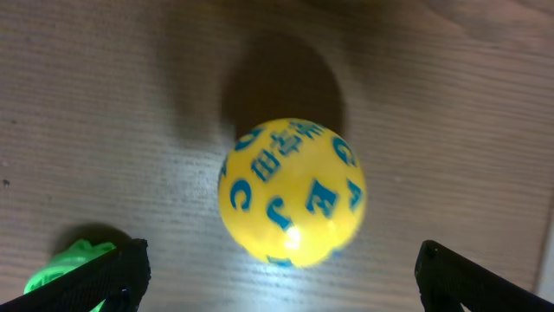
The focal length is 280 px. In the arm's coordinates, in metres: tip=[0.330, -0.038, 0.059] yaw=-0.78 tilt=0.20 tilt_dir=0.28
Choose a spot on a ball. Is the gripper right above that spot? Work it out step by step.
Ball: pixel (291, 185)
Where the gripper would land: (274, 244)
Gap right in the picture ~ 0.006 m
Gap up in the picture ~ 0.023 m
Picture right, in the arm's axes = (cos(yaw), sin(yaw)) = (cos(-0.78), sin(-0.78)) = (0.711, -0.703)
Picture up, in the arm's axes = (-sin(yaw), cos(yaw)) = (0.703, 0.711)
Move = gap right * picture right + gap up * picture up = 0.006 * (0.711, -0.703) + 0.023 * (0.703, 0.711) = (0.020, 0.012) m
New position = tip + move = (0.330, -0.038) + (0.020, 0.012) = (0.350, -0.026) m
Distance to move = sqrt(0.020**2 + 0.012**2) = 0.023 m
Lined up (within 0.02 m)? 0.023 >= 0.02, so no
